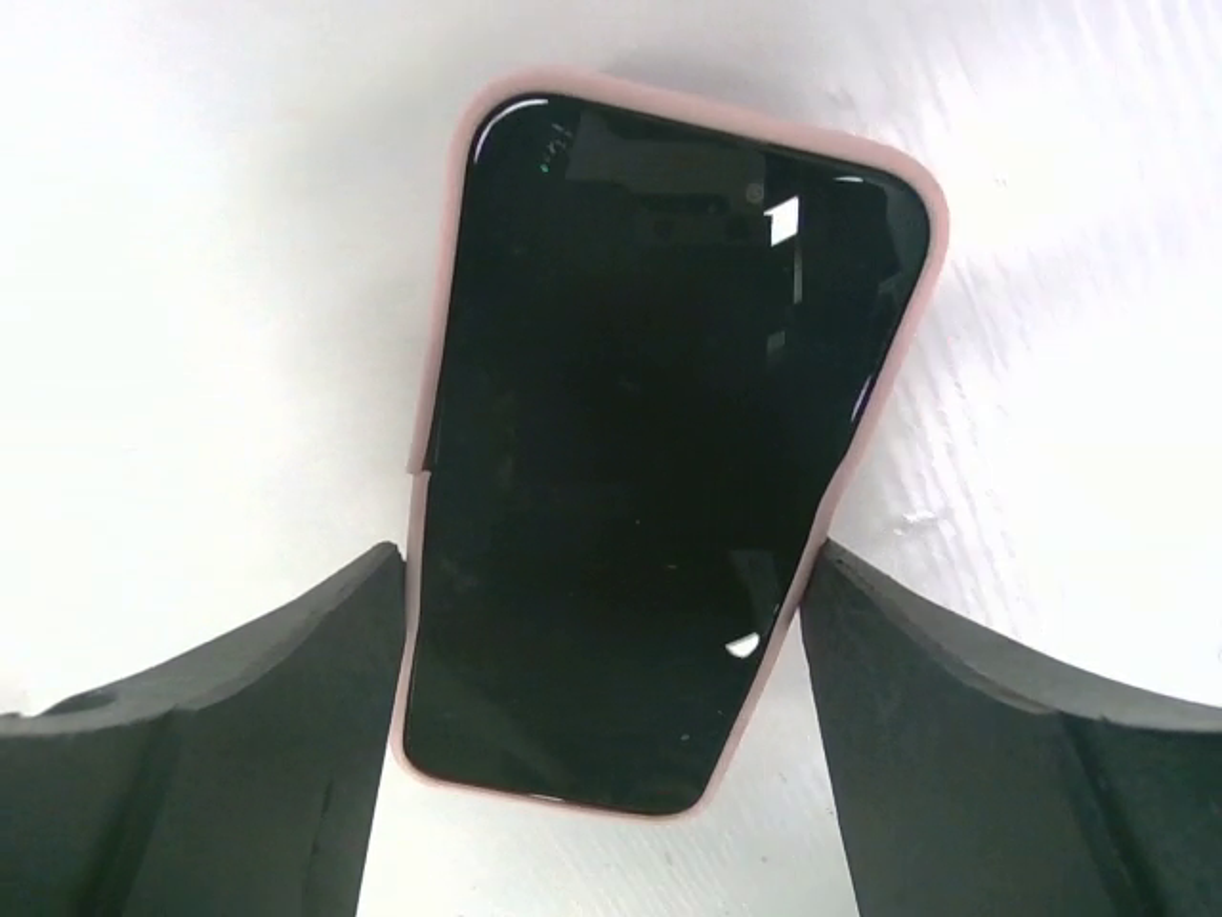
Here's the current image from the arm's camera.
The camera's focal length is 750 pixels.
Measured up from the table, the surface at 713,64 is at 0.0 cm.
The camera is 16.0 cm above the table.
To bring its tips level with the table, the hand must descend 2.9 cm.
